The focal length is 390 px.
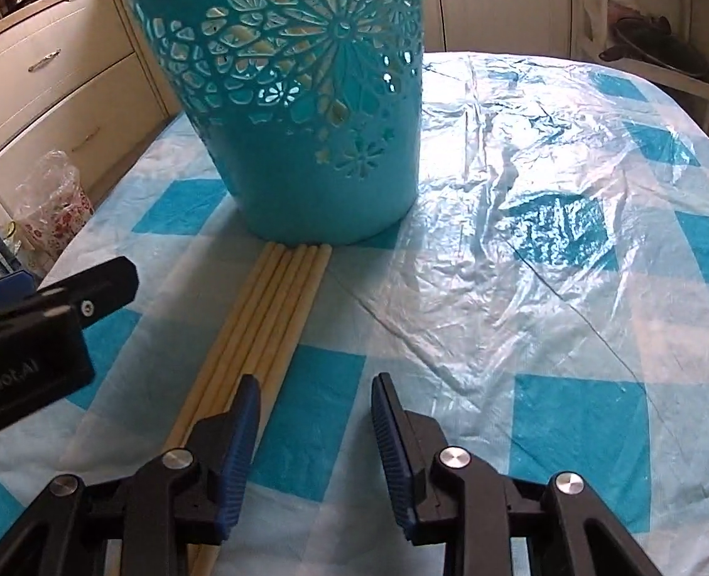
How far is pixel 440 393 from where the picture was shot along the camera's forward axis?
127mm

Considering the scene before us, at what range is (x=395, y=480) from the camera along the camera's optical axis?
84 millimetres

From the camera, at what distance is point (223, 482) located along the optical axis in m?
0.07

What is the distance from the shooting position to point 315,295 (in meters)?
0.16

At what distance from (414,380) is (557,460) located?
0.06 metres

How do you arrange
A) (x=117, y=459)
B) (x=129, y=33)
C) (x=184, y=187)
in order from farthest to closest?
(x=129, y=33) → (x=184, y=187) → (x=117, y=459)

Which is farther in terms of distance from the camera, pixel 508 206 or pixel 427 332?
pixel 508 206

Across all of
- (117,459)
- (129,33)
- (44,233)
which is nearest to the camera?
(117,459)

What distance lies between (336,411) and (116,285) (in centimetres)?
9.0

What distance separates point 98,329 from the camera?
0.538 feet

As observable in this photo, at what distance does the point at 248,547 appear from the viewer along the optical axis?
0.10 metres

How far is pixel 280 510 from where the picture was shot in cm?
10.5

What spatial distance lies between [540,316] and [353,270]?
0.08 meters

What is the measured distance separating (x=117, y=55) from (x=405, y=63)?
146.3 cm

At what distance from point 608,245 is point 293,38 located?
16.4cm

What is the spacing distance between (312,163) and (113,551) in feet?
0.54

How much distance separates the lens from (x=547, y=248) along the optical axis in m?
0.16

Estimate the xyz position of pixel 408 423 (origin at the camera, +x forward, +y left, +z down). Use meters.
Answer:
(0.095, -0.014, 0.035)

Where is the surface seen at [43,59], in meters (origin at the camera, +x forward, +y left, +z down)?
(0.746, 0.943, -0.731)

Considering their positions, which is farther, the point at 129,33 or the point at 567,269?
the point at 129,33

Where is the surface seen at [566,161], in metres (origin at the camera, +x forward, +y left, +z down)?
(0.205, -0.133, -0.078)

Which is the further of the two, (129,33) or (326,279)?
(129,33)

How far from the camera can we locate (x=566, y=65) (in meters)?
0.31
